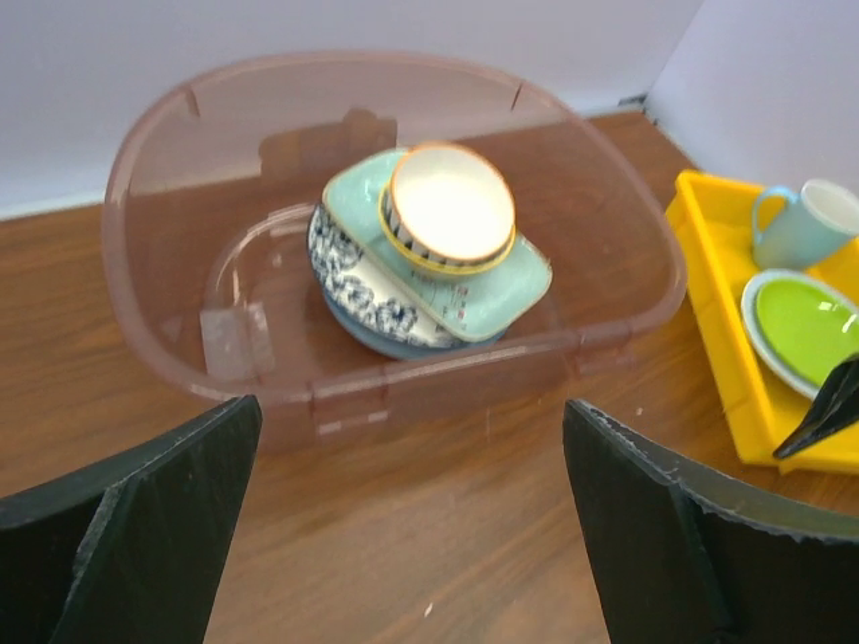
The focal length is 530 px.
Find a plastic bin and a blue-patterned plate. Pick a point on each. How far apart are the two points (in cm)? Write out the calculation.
Plastic bin: at (222, 171), depth ≈ 46.8 cm
Blue-patterned plate: at (365, 295), depth ≈ 46.8 cm
Offset across the image ≈ 17.2 cm
Depth offset = 46.8 - 46.8 = 0.0 cm
Total distance = sqrt(offset across the image^2 + depth offset^2) = sqrt(17.2^2 + 0.0^2) = 17.2 cm
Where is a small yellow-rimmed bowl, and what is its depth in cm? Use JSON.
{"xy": [446, 269], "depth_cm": 42.7}
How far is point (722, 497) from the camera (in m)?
0.080
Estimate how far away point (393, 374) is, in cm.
30.3
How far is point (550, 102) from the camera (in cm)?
49.6
